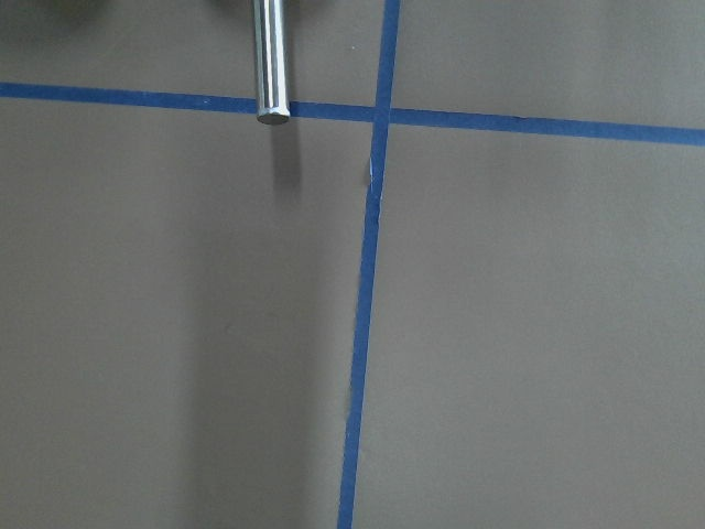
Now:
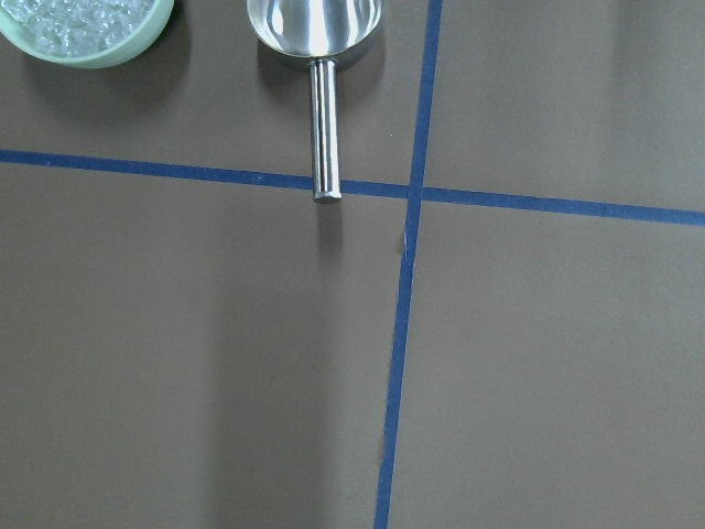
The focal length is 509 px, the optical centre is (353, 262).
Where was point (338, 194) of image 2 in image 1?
[286, 111]
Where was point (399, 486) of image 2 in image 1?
[367, 441]
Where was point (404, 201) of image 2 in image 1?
[370, 125]
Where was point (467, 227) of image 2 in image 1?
[441, 153]
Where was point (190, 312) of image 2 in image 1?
[134, 255]
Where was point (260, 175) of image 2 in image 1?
[206, 99]
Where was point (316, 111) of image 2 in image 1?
[259, 14]
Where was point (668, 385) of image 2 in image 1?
[666, 327]
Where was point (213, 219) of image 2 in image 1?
[155, 151]
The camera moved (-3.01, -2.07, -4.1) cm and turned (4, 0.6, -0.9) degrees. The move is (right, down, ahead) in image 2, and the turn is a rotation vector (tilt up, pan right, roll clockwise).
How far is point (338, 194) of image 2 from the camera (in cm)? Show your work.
In image 1: (286, 111)
Lens distortion: small
Corrected for the turn = (286, 111) rotated by (-4, -0.6, 0.9) degrees = (284, 148)
Disparity in x = 284 − 338 = -54 px
Pixels from centre = 284 − 353 = -69 px
Depth = (focal length × move right − pixels from centre × move ahead) ÷ disparity = (509 × (-3.01) − (-69) × (-4.1)) ÷ (-54) = (-1532.09 − 282.9) ÷ (-54) = -1814.99 ÷ (-54) = 33.6 cm
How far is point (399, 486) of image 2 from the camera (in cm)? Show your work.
In image 1: (367, 441)
Lens distortion: small
Corrected for the turn = (367, 441) rotated by (-4, -0.6, 0.9) degrees = (359, 482)
Disparity in x = 359 − 399 = -40 px
Pixels from centre = 359 − 353 = 6 px
Depth = (focal length × move right − pixels from centre × move ahead) ÷ disparity = (509 × (-3.01) − 6 × (-4.1)) ÷ (-40) = (-1532.09 − (-24.6)) ÷ (-40) = -1507.49 ÷ (-40) = 37.7 cm
